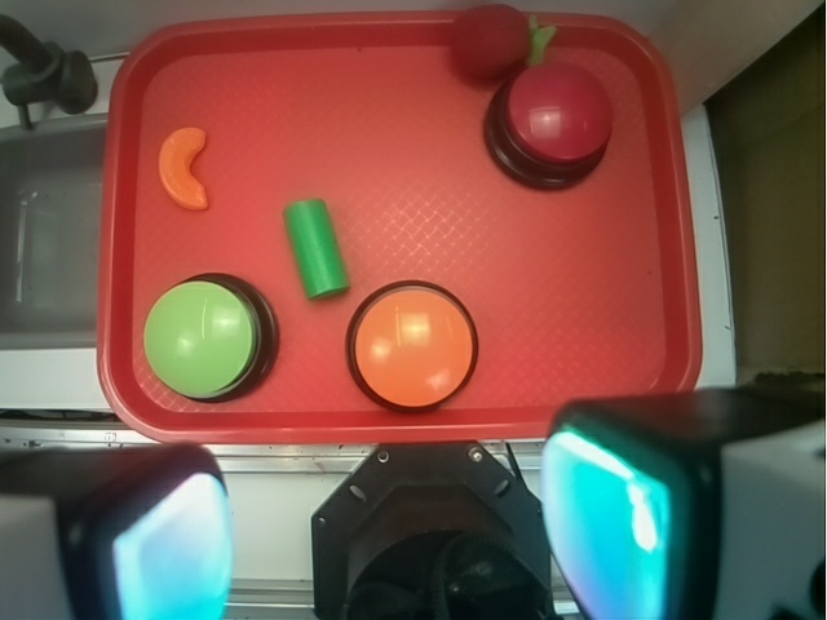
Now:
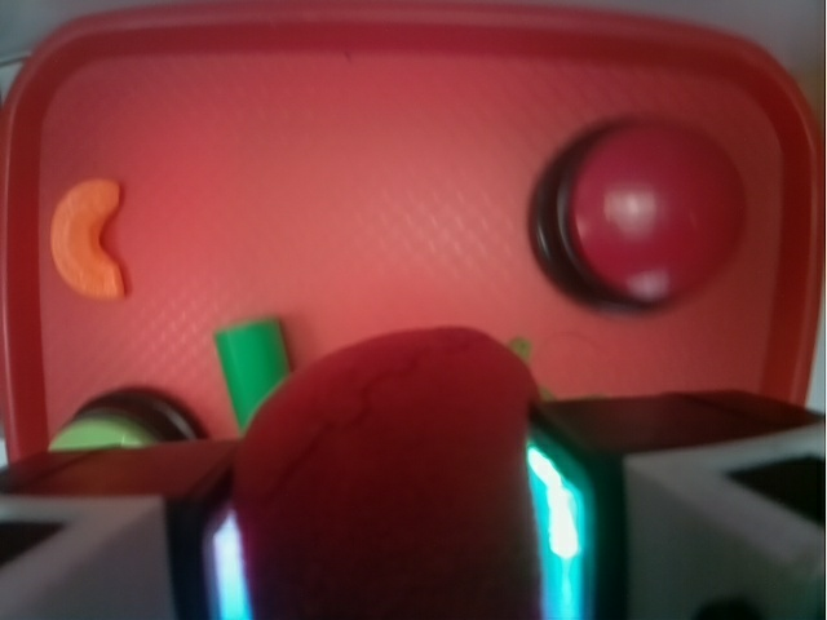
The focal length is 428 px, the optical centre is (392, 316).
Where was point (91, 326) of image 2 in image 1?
[180, 230]
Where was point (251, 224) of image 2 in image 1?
[300, 151]
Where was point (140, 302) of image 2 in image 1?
[220, 210]
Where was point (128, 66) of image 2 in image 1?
[209, 59]
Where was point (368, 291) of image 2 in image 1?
[384, 187]
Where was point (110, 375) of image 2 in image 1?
[195, 264]
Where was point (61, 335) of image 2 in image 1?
[155, 239]
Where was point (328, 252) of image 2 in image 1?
[355, 165]
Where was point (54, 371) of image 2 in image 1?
[147, 267]
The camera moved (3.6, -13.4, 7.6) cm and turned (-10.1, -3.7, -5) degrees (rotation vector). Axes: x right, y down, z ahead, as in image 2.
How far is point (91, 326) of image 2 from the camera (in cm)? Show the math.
In image 1: (180, 230)
Lens distortion: too large to triangulate
Depth by eye ≈ 22.2 cm
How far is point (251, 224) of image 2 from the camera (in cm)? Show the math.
In image 1: (300, 151)
Lens distortion: small
Corrected for the turn = (300, 151) rotated by (10.1, 3.7, 5) degrees = (341, 52)
Disparity in y = 52 − 224 = -172 px
Pixels from centre = 52 − 316 = -264 px
Depth = (focal length × move down − pixels from centre × move ahead) ÷ disparity = (428 × (-13.4) − (-264) × 7.6) ÷ (-172) = (-5735.2 − (-2006.4)) ÷ (-172) = -3728.8 ÷ (-172) = 21.7 cm
